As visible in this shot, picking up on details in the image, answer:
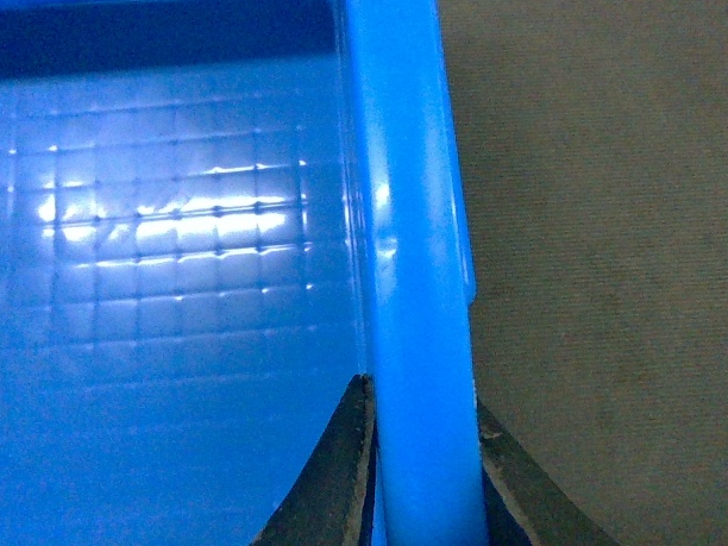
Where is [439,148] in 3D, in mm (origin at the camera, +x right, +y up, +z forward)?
(12, 20, 77)

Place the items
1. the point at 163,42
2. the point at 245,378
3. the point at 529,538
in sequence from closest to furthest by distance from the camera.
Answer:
the point at 529,538 < the point at 245,378 < the point at 163,42

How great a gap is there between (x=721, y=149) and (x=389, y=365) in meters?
0.292

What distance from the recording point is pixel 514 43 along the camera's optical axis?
285 millimetres

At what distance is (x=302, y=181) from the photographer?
9.76 inches

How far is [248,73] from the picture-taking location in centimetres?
26.2

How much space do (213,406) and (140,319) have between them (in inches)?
2.22

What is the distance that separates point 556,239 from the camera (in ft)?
0.840

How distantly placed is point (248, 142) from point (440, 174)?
19.9 cm

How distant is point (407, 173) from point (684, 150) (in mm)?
266

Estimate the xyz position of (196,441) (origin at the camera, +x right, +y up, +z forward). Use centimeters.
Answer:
(-7.9, -8.0, 22.4)

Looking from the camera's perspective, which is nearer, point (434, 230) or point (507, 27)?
point (434, 230)

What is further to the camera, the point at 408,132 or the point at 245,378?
the point at 245,378

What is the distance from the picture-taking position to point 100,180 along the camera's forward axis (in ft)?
0.818

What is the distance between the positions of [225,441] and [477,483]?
18.1cm

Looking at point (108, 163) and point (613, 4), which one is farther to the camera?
point (613, 4)

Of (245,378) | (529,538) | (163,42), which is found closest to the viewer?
(529,538)

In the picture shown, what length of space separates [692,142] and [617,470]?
18.8cm

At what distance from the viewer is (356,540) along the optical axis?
0.196 feet

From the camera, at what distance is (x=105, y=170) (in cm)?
25.1

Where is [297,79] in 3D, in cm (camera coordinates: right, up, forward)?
(-3.6, 10.6, 26.2)

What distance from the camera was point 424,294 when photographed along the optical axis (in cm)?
7.5

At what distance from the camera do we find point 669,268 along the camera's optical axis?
0.253 meters
